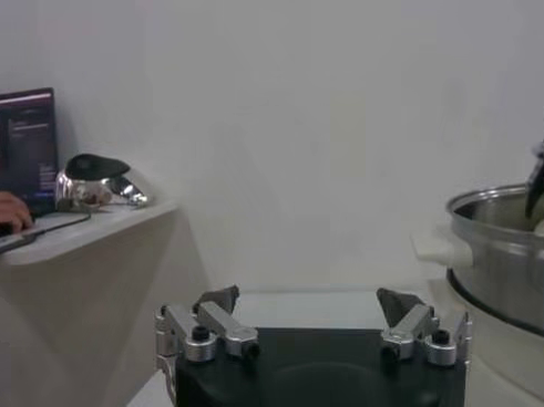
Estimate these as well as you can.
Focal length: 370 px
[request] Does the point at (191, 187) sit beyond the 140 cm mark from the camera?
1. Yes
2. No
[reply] 2
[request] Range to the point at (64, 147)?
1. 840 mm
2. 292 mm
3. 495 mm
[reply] 1
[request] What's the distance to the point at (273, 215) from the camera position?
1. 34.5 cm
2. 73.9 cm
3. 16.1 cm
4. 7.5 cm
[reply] 2
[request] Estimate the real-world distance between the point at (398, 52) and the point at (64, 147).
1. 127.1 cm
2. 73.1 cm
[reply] 2
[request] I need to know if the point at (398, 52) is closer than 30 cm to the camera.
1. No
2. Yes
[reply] 1
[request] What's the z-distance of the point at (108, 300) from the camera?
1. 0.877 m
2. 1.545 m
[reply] 1
